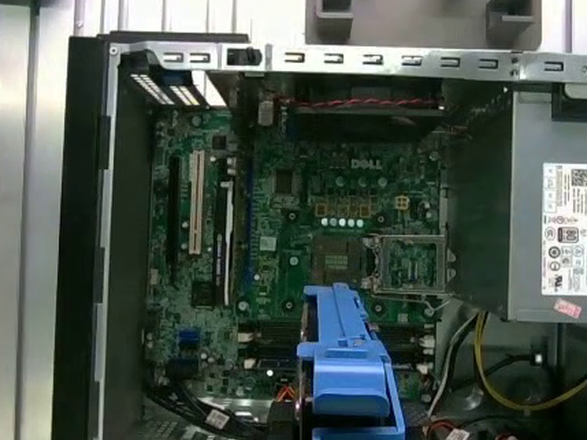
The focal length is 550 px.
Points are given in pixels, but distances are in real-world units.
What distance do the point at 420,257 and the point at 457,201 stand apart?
57mm

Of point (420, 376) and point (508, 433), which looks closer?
point (508, 433)

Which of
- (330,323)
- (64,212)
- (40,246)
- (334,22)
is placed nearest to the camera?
(330,323)

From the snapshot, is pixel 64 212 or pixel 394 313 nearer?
pixel 64 212

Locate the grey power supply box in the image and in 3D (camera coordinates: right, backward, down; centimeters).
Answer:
[556, 215], at (15.4, -31.4, -0.3)

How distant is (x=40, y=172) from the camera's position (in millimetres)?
488

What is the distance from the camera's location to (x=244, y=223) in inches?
16.86

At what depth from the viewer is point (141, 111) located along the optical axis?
0.400m

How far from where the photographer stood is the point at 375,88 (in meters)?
0.317

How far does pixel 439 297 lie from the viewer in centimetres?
45.6

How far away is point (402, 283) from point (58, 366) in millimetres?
269

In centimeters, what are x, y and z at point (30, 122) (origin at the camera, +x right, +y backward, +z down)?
(-23.6, -49.1, -8.8)

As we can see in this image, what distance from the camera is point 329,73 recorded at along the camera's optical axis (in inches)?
12.01

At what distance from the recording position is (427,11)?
47.5 cm

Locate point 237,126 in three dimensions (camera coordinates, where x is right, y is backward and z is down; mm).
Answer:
(-47, -463, -79)

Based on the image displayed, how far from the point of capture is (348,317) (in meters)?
0.194

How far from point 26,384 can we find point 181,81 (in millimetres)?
316

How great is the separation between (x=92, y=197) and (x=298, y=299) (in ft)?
0.677
